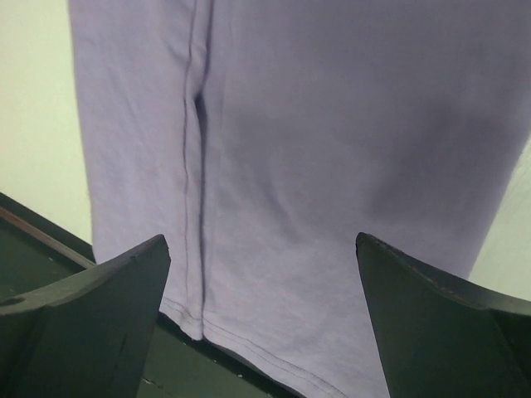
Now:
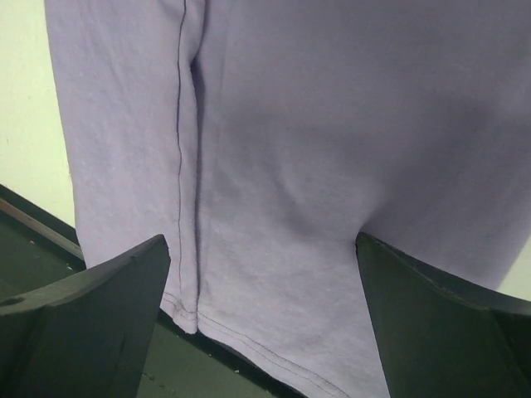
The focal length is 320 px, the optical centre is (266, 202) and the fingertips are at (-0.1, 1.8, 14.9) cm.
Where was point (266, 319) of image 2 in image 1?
[265, 322]
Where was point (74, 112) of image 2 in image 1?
[94, 141]
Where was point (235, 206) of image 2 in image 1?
[235, 220]
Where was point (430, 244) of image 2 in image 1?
[410, 240]
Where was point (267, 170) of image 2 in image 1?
[263, 187]
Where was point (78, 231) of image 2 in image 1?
[94, 247]
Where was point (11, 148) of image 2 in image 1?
[35, 174]
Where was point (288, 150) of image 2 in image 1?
[281, 168]
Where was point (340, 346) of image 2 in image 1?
[333, 345]
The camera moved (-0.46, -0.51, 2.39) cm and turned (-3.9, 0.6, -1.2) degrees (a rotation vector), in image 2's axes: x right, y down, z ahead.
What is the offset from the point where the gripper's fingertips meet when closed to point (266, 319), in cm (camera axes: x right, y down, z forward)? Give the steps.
In image 1: (265, 322)
Lens distortion: small
Without the rotation = (265, 322) rotated by (3.9, -0.6, 1.2) degrees = (259, 298)
Disparity in y = 298 − 319 = -21 px
Pixels from centre = 298 − 202 = 96 px
Depth = (focal length × move down − pixels from centre × move ahead) / disparity = (320 × (-0.51) − 96 × 2.39) / (-21) = (-163.2 − 229.44) / (-21) = -392.64 / (-21) = 18.7 cm
Right of the camera = (x − centre x) × depth / focal length = (266 − 266) × 18.7 / 320 = 0.0 cm
Down from the camera = (y − centre y) × depth / focal length = (319 − 202) × 18.7 / 320 = 6.8 cm
From the fingertips = (right, down, depth) − fingertips = (0.0, 6.8, 18.7) − (-0.1, 1.8, 14.9) = (0.1, 5.0, 3.8) cm
Between the fingers? no
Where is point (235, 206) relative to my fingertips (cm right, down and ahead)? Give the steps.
In image 1: (235, 220)
Lens distortion: small
Without the rotation = (235, 220) rotated by (3.9, -0.6, 1.2) degrees = (232, 198)
Disparity in y = 198 − 206 = -8 px, too small to triangulate
Estimated depth ≈ 17.3 cm
Right of the camera = (x − centre x) × depth / focal length = (235 − 266) × 17.3 / 320 = -1.7 cm
Down from the camera = (y − centre y) × depth / focal length = (206 − 202) × 17.3 / 320 = 0.2 cm
From the fingertips = (right, down, depth) − fingertips = (-1.7, 0.2, 17.3) − (-0.1, 1.8, 14.9) = (-1.6, -1.6, 2.4) cm
Between the fingers? no
